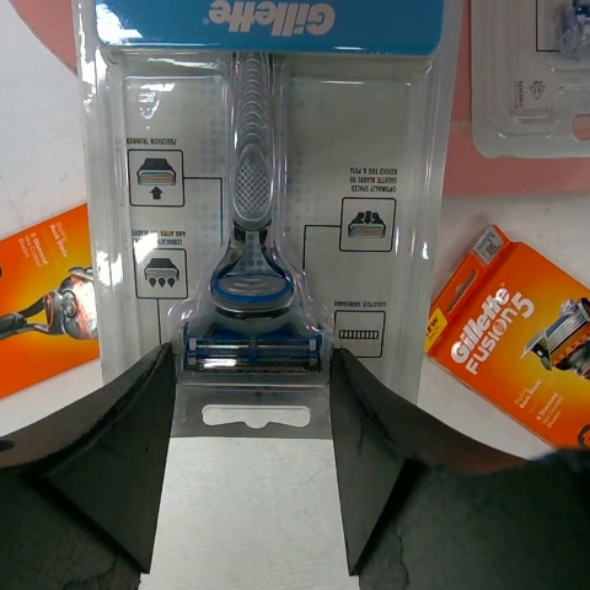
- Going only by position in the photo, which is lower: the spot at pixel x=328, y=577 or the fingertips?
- the spot at pixel x=328, y=577
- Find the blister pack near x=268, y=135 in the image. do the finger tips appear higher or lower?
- lower
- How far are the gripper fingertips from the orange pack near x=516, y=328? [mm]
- ~246 mm
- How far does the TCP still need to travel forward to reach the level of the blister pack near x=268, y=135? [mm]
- ~38 mm
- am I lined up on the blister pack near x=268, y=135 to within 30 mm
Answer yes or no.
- no
